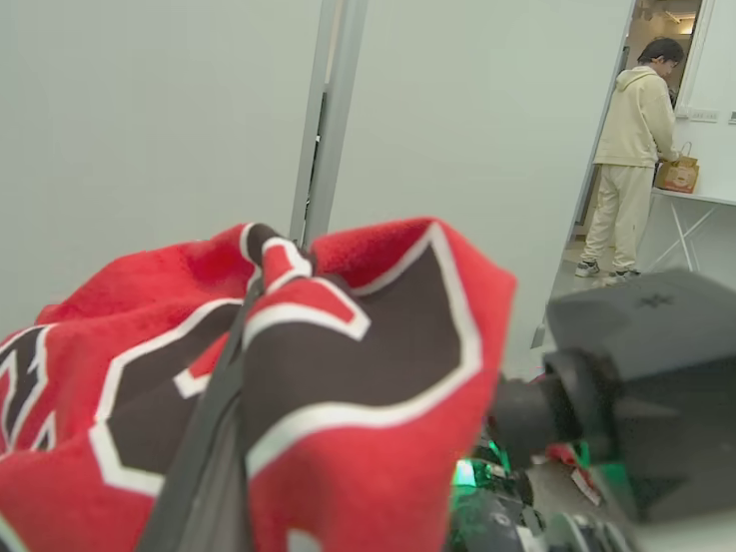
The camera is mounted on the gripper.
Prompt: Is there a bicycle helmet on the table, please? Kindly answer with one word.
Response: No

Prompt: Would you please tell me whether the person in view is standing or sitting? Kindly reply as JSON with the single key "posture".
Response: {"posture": "standing"}

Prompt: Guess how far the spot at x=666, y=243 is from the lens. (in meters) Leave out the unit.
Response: 3.83

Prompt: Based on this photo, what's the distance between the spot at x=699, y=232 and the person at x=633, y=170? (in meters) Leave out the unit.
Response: 0.70

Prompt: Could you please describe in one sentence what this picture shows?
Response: A red cloth with black and white markings hangs close to the camera beside some dark equipment, while a person in cream clothes stands at a white table in the background.

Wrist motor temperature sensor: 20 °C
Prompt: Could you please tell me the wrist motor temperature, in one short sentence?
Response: The wrist motor temperature is 20 °C.

